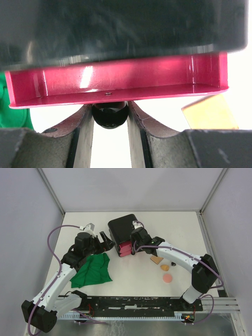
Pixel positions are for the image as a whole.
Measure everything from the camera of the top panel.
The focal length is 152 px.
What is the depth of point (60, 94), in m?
0.151
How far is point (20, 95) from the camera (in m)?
0.135
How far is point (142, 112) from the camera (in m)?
0.105
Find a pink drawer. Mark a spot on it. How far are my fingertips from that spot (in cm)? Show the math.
Where the fingertips would meet: pixel (110, 101), depth ≈ 15.0 cm
Pink drawer: pixel (115, 84), depth ≈ 14.5 cm
Ahead = object depth - fingertip depth = 14.5 - 15.0 = -0.5 cm
Right of the fingertips ≈ 0.5 cm
Down from the fingertips ≈ -1.7 cm
Total distance = √(ahead² + right² + down²) = √((-0.5)² + 0.5² + (-1.7)²) = 1.8 cm
